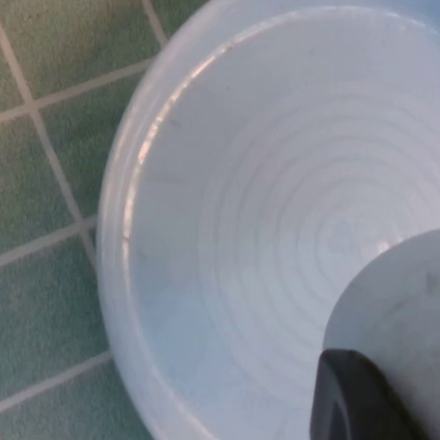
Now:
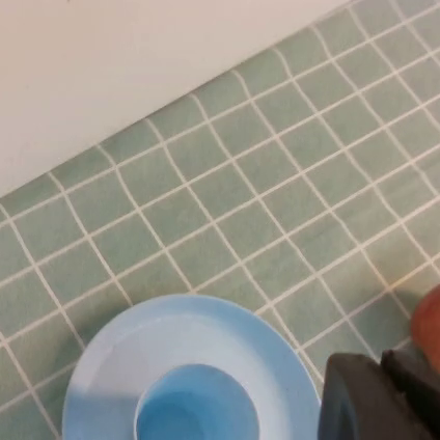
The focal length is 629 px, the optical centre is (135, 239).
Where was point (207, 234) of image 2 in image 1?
out of view
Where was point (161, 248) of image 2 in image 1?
out of view
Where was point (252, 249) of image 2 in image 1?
out of view
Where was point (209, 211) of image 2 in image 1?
out of view
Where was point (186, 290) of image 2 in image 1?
out of view
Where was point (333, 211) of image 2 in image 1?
out of view
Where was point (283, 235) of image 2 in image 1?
out of view
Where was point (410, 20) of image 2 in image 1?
out of view
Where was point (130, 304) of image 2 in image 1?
out of view
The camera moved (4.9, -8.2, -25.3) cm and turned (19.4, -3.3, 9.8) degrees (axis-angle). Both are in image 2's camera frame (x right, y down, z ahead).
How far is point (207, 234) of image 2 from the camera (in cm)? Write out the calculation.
Match in image 1: out of view, so can't triangulate
Estimated depth ≈ 53.5 cm
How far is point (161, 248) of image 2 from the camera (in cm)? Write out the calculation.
Match in image 1: out of view, so can't triangulate
Estimated depth ≈ 52.4 cm
